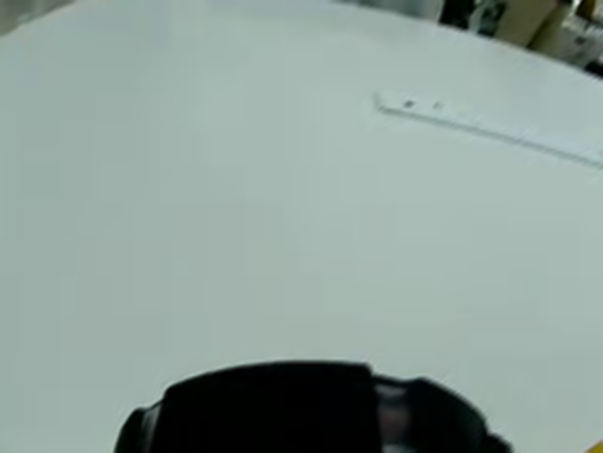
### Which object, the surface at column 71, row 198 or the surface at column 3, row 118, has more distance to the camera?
surface at column 3, row 118

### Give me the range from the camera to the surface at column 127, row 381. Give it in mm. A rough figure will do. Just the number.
170

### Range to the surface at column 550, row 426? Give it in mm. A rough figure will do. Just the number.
169

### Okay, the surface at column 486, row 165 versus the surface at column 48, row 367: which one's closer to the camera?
surface at column 48, row 367

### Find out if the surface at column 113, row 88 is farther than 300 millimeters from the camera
yep

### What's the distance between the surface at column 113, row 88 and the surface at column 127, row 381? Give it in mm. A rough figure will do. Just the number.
307

